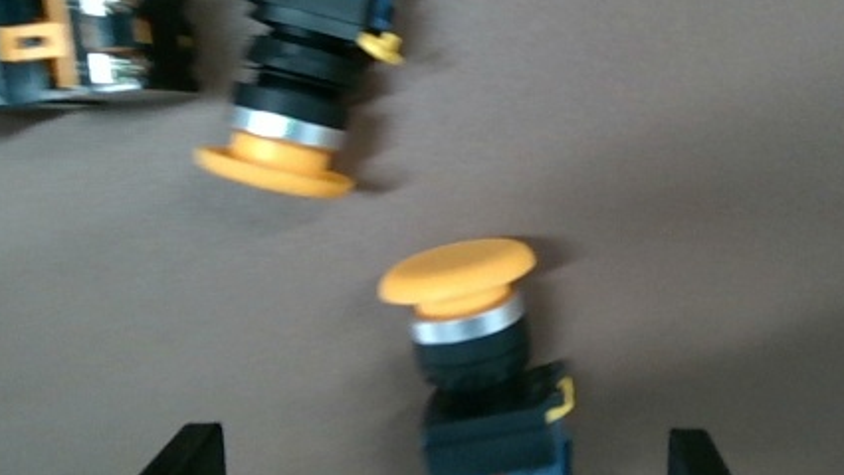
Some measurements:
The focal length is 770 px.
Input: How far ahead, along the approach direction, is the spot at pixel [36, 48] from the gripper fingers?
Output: 2.8 centimeters
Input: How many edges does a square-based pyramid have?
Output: Eight edges
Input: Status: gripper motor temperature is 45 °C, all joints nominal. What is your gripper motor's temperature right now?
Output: 45 °C
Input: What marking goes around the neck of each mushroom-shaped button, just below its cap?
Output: A shiny silver band
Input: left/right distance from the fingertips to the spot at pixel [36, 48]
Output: left: 10.0 centimeters
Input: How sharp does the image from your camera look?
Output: The image is somewhat blurry, with soft edges on the objects.
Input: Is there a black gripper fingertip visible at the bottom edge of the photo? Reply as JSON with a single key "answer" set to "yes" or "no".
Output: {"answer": "yes"}
